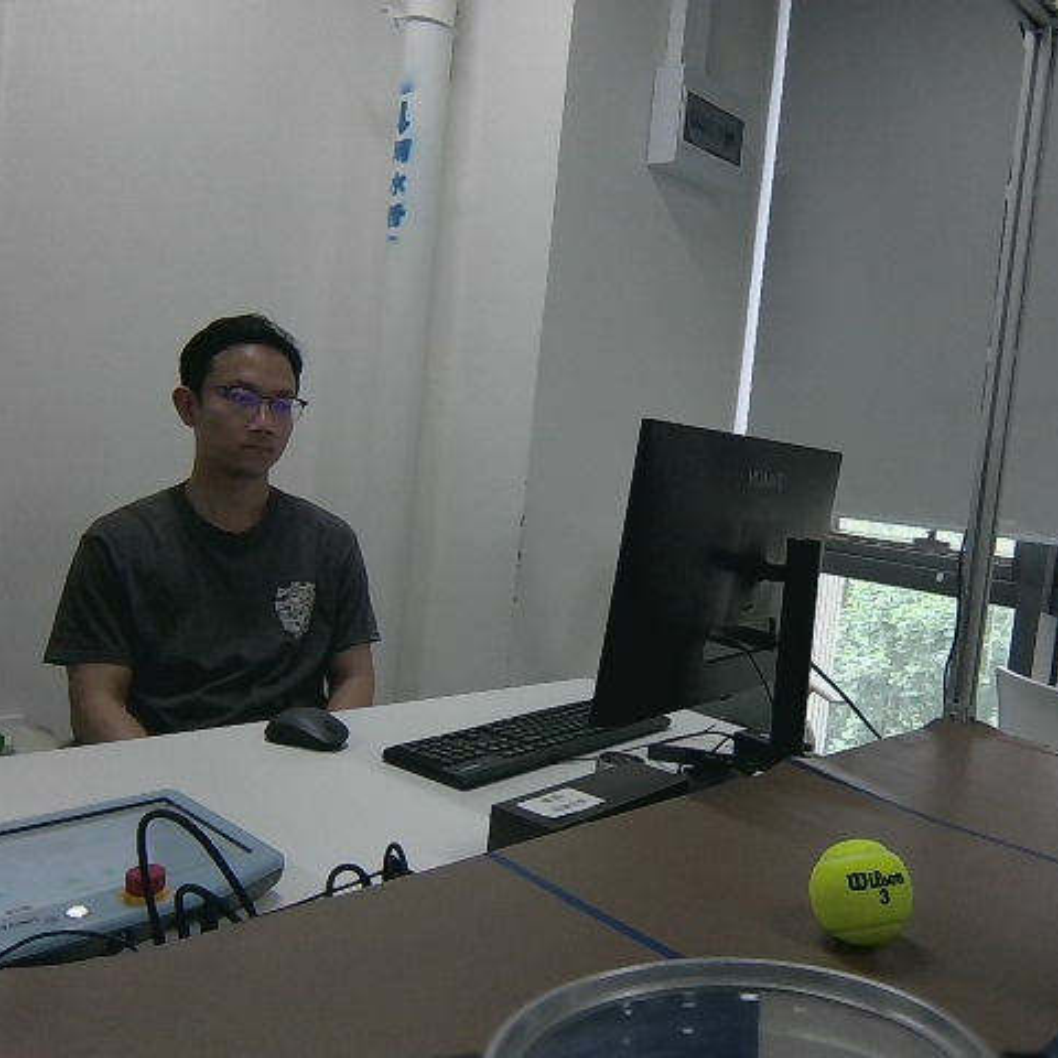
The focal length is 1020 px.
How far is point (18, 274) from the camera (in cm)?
205.3
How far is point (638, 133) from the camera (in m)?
2.46
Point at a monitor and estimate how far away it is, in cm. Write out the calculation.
Location: (728, 512)
Edges: (700, 705), (747, 436)
Size in the image = √((747 - 700)² + (705 - 436)²) = 273 px
True size ≈ 31.4 cm
Distance = focal length · true size / size in the image = 1020 · 31.4 / 273 = 117.3 cm
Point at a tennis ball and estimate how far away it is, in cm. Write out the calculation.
Location: (860, 887)
Edges: (860, 840), (860, 944)
Size in the image = 944 - 840 = 104 px
True size ≈ 6.6 cm
Distance = focal length · true size / size in the image = 1020 · 6.6 / 104 = 64.7 cm
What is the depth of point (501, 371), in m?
2.37
